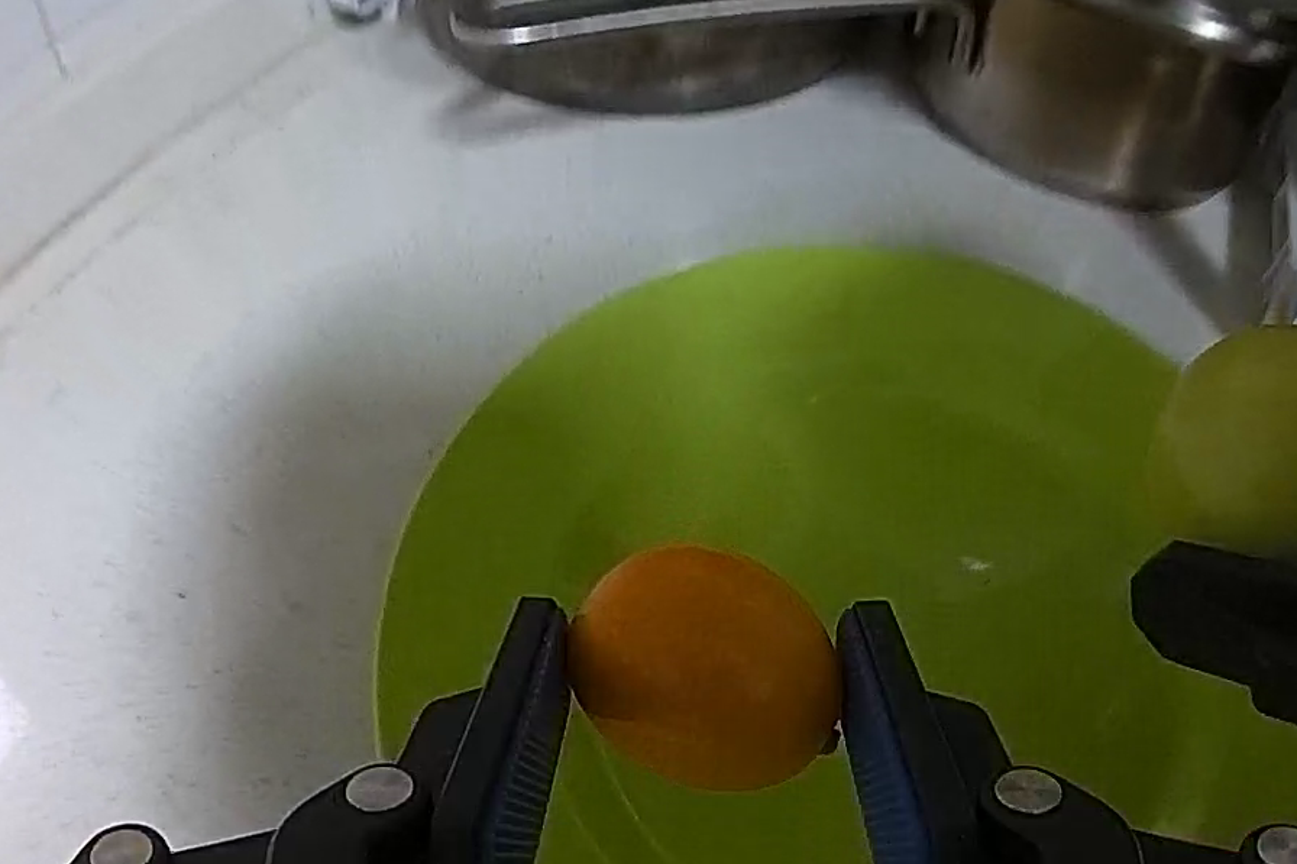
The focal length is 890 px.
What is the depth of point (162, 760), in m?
0.16
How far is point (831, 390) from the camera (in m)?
0.23
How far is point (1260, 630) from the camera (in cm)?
9.3
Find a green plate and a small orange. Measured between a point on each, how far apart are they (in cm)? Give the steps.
Green plate: pixel (925, 430), depth ~ 22.5 cm
Small orange: pixel (708, 672), depth ~ 10.7 cm
Gap in the image plane ~ 6.2 cm
Depth gap = 22.5 - 10.7 = 11.8 cm
Total distance = sqrt(gap in the image plane**2 + depth gap**2) = sqrt(6.2**2 + 11.8**2) = 13.3 cm
